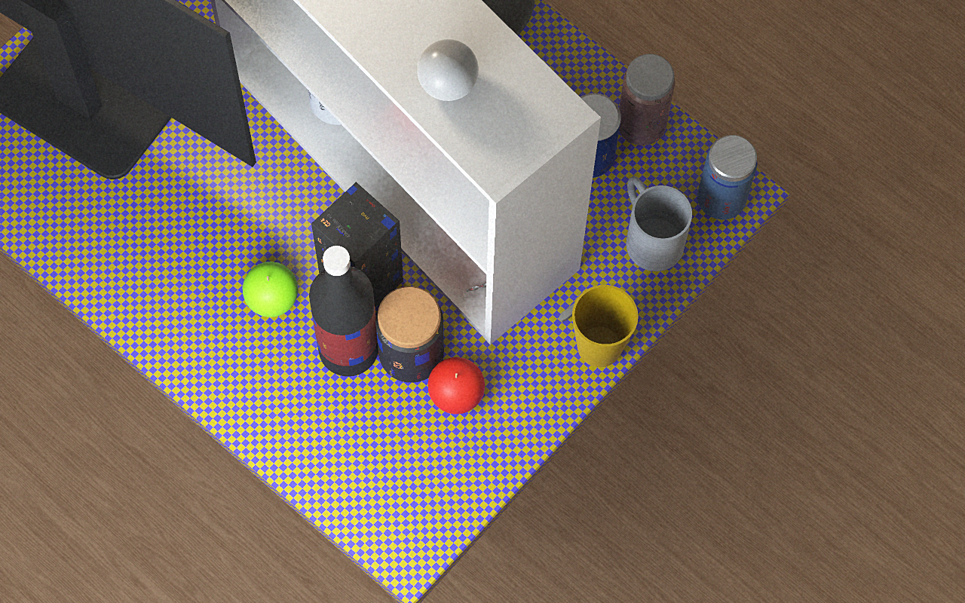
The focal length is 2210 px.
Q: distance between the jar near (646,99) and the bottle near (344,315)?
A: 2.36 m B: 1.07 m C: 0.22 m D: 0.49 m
D
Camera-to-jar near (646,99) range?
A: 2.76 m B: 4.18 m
A
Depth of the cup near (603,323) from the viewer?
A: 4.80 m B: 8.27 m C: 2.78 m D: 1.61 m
C
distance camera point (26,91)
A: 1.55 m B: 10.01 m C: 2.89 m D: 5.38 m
C
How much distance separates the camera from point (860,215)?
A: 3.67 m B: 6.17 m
A
